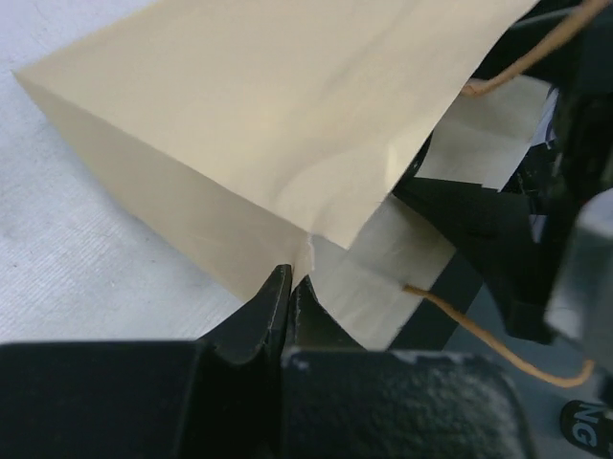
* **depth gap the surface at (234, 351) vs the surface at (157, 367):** 38 millimetres
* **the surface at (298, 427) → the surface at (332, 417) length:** 3 millimetres
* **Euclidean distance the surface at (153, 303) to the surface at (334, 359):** 336 millimetres
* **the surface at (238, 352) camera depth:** 70 millimetres
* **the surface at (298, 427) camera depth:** 29 millimetres
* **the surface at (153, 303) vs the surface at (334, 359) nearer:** The surface at (334, 359)
